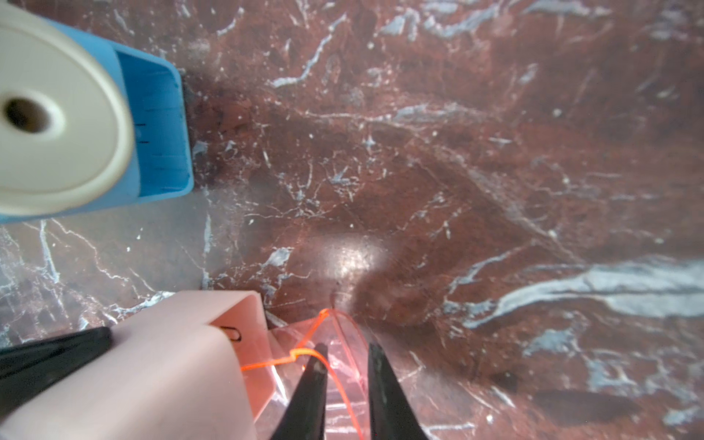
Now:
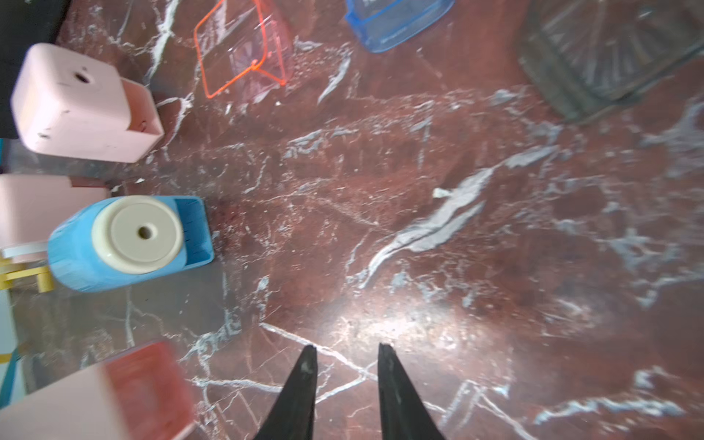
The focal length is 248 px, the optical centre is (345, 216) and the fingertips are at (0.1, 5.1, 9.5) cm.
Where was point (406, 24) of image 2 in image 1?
out of view
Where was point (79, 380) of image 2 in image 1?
out of view
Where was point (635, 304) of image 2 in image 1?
out of view
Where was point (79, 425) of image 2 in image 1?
out of view
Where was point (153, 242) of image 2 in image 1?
[54, 144]
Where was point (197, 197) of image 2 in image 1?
[168, 64]
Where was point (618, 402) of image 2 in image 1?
out of view
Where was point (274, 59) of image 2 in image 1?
out of view
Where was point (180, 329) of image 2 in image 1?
[126, 271]
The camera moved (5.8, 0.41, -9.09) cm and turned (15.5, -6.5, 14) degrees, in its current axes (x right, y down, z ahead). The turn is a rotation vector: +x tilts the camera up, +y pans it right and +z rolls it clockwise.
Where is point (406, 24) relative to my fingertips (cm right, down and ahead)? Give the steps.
In image 1: out of view, so can't triangulate
Depth by eye ≈ 14.5 cm
Right of the camera ≈ 3.6 cm
Down from the camera ≈ -10.5 cm
From the fingertips = (right, down, depth) - fingertips = (3.6, -10.5, 14.5) - (0.1, 5.1, 9.5) = (3.5, -15.6, 5.0) cm
Between the fingers? no
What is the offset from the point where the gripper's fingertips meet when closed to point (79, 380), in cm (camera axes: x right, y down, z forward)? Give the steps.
In image 1: out of view, so can't triangulate
Depth by eye ≈ 12.1 cm
Right of the camera ≈ -13.1 cm
Down from the camera ≈ 7.5 cm
From the fingertips = (right, down, depth) - fingertips = (-13.1, 7.5, 12.1) - (0.1, 5.1, 9.5) = (-13.2, 2.4, 2.6) cm
Between the fingers? no
